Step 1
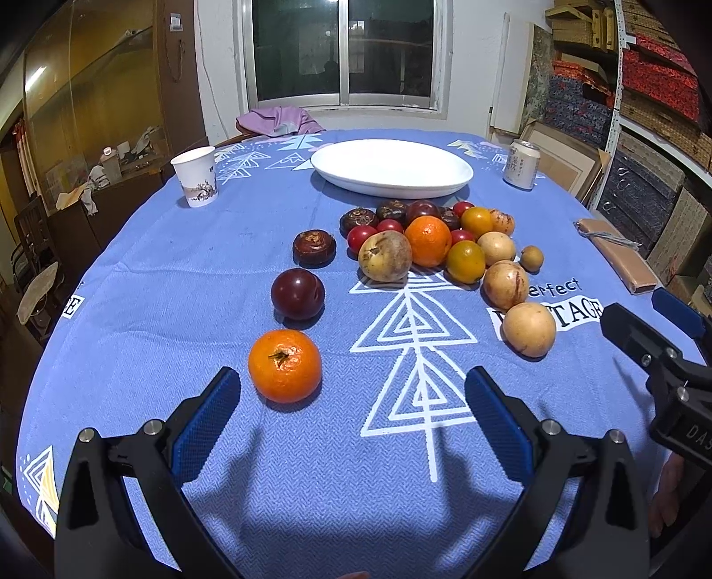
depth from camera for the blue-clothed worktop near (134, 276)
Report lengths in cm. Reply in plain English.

24 centimeters or so.

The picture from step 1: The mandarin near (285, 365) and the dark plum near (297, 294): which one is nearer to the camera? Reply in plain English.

The mandarin, by the look of it.

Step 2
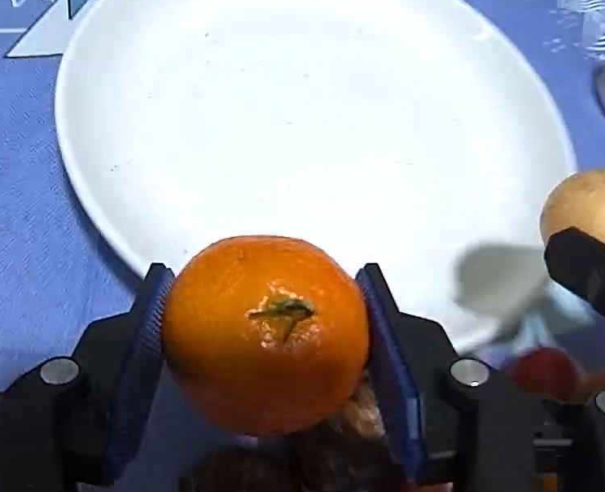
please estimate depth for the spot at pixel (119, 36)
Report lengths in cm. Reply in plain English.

Depth: 22 centimeters.

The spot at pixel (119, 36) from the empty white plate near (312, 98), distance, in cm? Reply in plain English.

Approximately 10 centimeters.

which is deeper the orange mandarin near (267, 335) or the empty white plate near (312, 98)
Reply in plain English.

I'd go with the empty white plate.

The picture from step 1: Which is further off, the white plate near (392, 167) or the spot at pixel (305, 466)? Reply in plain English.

Looks like the white plate near (392, 167).

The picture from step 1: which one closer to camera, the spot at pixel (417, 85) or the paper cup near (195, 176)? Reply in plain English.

It looks like the paper cup near (195, 176) is nearer.

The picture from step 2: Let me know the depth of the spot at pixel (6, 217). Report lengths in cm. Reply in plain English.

Depth: 19 centimeters.

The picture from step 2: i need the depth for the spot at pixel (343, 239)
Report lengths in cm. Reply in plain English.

22 centimeters from the camera.

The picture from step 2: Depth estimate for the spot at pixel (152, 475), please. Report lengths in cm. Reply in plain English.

About 16 centimeters.

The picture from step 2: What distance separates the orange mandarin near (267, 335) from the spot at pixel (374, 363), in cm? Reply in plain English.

Straight line: 3 centimeters.

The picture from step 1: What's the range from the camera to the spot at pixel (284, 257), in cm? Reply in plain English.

Around 27 centimeters.

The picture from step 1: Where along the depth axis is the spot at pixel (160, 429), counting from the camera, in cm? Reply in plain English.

Maybe 6 centimeters.

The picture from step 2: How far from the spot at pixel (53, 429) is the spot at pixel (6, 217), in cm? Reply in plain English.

Best guess: 16 centimeters.

